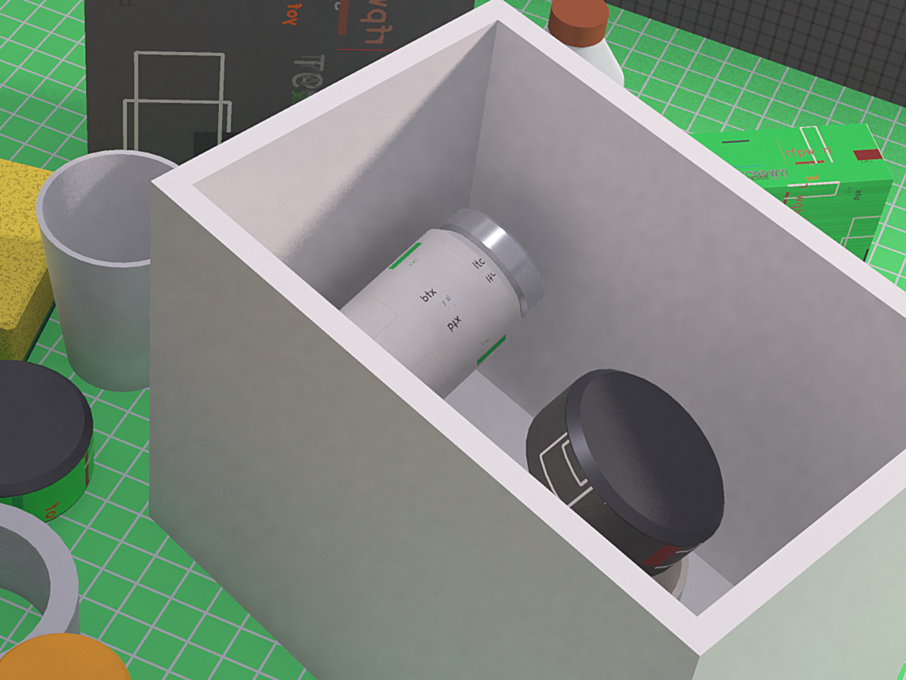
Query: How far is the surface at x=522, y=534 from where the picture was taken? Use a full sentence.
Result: Along the camera's viewing axis, the surface at x=522, y=534 is 789 millimetres out.
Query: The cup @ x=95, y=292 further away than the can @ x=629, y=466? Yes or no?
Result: yes
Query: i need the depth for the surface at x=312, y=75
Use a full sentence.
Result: Looking through the camera, the surface at x=312, y=75 is about 1121 millimetres away.
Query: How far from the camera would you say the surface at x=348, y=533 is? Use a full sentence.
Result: The camera sees the surface at x=348, y=533 at a depth of 890 millimetres.
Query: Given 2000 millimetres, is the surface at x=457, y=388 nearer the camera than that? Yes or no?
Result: yes
